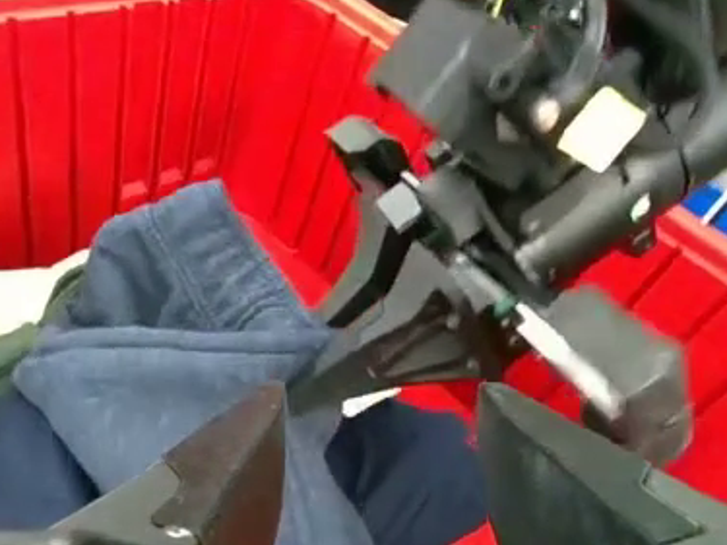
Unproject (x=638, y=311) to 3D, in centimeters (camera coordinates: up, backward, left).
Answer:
(-2.2, -36.3, -15.2)

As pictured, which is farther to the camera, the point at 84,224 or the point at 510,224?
the point at 84,224

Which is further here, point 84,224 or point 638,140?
point 84,224

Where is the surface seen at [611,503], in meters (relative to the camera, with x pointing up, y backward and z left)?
(-0.024, -0.066, -0.025)

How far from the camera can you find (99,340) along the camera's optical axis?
0.235 meters

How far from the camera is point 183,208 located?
280 mm

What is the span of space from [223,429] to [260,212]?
458 mm

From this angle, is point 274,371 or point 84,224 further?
point 84,224

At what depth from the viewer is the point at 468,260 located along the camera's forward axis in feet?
0.664

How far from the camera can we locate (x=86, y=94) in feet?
1.165

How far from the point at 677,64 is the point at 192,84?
30.6cm

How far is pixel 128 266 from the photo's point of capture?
0.270 meters

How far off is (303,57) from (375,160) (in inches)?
8.45

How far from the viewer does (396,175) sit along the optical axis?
0.274 meters

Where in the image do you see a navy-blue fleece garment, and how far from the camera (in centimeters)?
(146, 375), 22.3 centimeters

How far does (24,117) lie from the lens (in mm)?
332

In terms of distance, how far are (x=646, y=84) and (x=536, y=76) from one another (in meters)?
0.066

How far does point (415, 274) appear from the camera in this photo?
0.709ft
